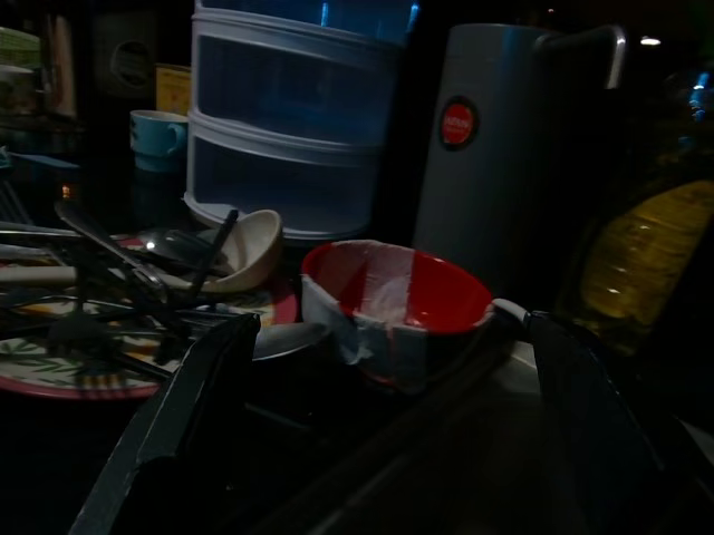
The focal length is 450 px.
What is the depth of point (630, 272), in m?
0.40
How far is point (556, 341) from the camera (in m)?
0.10
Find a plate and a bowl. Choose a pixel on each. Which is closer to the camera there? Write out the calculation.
Plate: at (30, 372), depth ≈ 22.5 cm
Bowl: at (403, 309), depth ≈ 35.5 cm
Comparison: 22.5 < 35.5
Closer: plate
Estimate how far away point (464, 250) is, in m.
0.43
